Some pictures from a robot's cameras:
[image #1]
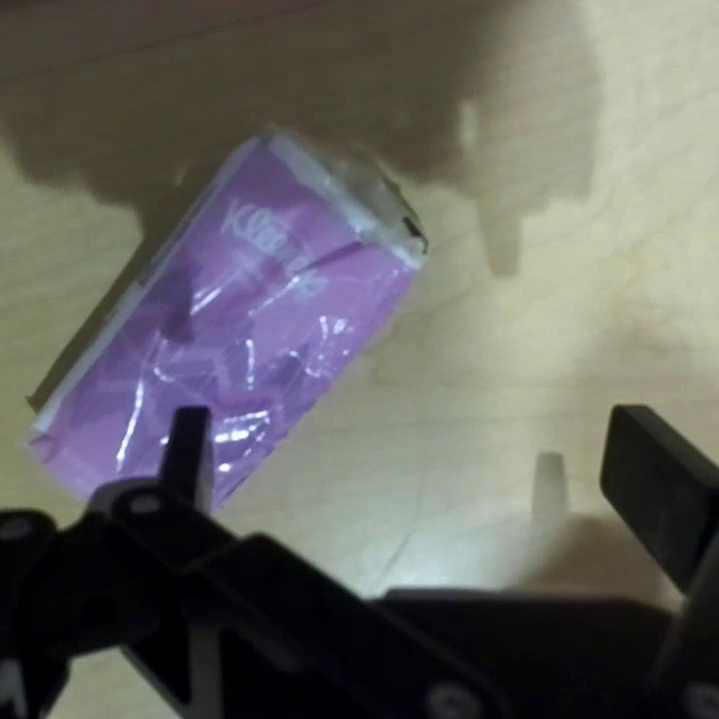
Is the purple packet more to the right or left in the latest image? left
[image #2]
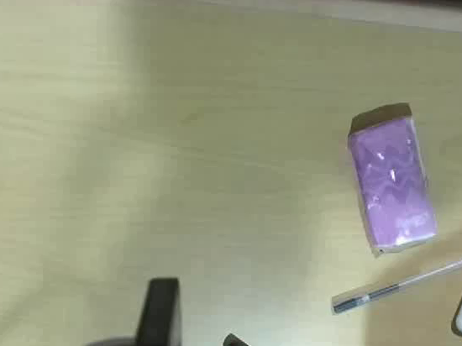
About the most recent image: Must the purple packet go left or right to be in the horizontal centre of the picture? left
